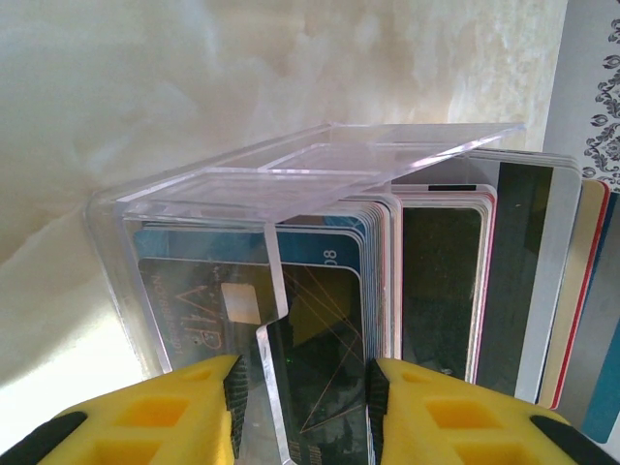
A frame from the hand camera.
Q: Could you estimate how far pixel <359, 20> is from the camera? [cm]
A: 14.7 cm
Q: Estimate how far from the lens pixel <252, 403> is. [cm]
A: 9.9 cm
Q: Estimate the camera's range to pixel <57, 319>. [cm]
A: 9.0 cm
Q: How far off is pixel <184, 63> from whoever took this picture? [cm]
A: 9.9 cm
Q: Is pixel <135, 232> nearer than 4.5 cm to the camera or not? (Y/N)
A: N
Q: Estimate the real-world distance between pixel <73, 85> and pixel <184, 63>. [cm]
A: 2.9 cm
